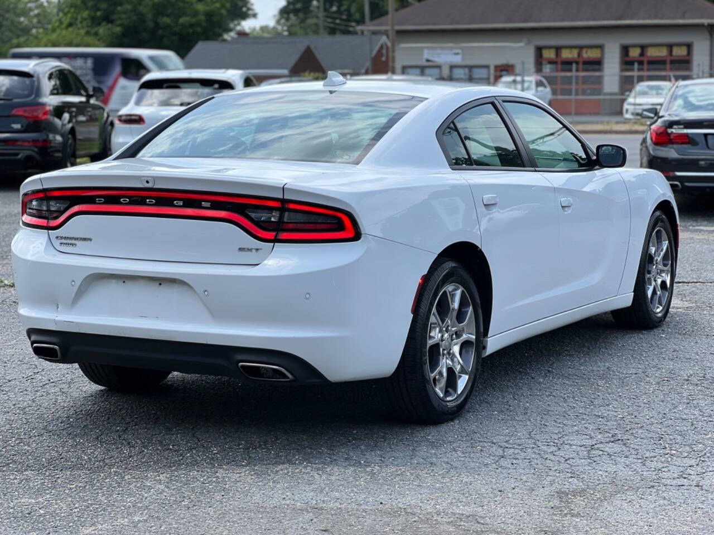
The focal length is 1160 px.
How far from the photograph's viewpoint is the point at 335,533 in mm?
3729

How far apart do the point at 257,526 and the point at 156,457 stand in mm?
893

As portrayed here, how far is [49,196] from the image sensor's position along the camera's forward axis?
4770mm

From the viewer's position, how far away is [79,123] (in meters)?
17.2

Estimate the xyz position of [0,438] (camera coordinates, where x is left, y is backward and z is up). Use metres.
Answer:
(1.48, -4.83, -0.71)

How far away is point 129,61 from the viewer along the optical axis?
31.3 m

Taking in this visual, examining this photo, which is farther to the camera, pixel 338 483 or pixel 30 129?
pixel 30 129

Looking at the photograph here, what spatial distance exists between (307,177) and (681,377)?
246 cm

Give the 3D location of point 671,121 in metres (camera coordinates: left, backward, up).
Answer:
(-3.48, -12.82, 1.62)

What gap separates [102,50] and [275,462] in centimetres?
2920

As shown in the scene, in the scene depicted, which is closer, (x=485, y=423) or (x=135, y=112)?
(x=485, y=423)

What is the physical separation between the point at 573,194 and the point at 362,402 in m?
1.63

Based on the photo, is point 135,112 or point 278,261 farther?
point 135,112

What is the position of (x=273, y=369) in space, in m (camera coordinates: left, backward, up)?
(0.32, -4.43, -0.39)

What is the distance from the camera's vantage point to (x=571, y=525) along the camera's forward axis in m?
3.81

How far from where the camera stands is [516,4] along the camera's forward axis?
49.6 metres

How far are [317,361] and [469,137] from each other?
5.23ft

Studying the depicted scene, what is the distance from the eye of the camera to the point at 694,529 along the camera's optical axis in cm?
378

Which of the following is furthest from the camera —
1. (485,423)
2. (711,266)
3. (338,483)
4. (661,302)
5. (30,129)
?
(30,129)

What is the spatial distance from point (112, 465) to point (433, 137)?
78.3 inches

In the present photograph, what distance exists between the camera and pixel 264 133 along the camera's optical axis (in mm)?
5336

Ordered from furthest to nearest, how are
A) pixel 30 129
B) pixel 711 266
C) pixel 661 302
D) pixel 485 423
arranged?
pixel 30 129 > pixel 711 266 > pixel 661 302 > pixel 485 423

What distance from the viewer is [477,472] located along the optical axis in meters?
4.34
